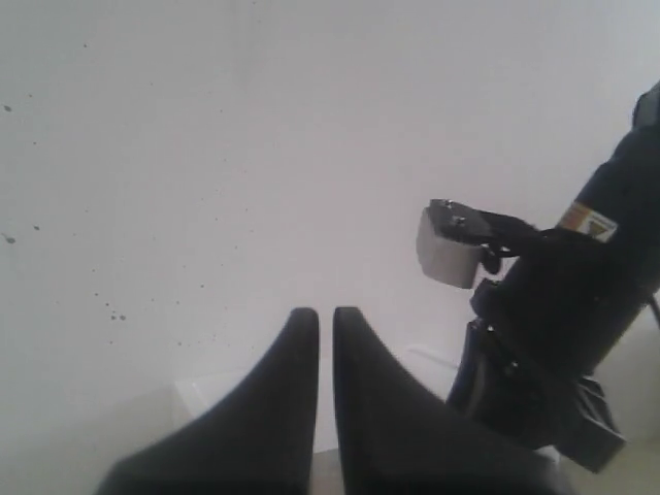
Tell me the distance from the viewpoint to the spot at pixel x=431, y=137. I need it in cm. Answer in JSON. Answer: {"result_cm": 71.4}
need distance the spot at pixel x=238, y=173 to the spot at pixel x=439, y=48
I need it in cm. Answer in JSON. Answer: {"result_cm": 33.1}
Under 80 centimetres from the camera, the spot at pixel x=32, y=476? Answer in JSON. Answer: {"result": true}
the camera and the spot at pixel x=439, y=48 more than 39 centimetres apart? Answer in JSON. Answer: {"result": true}
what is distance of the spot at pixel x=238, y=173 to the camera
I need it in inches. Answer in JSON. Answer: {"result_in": 24.2}
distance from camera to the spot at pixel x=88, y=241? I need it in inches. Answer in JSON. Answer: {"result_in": 22.0}
